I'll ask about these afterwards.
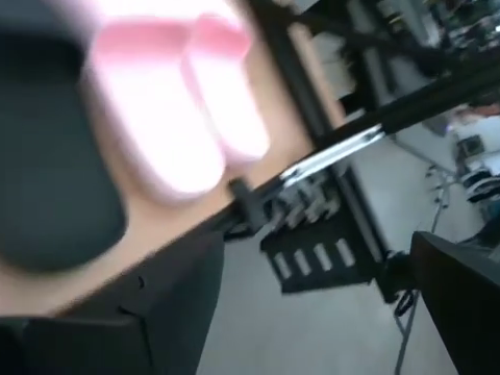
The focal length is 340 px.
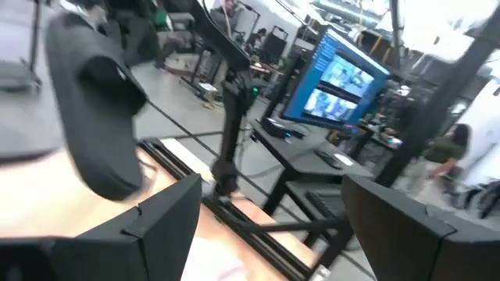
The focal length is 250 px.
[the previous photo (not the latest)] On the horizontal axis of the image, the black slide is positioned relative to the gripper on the left.
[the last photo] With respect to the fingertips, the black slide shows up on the left side of the frame.
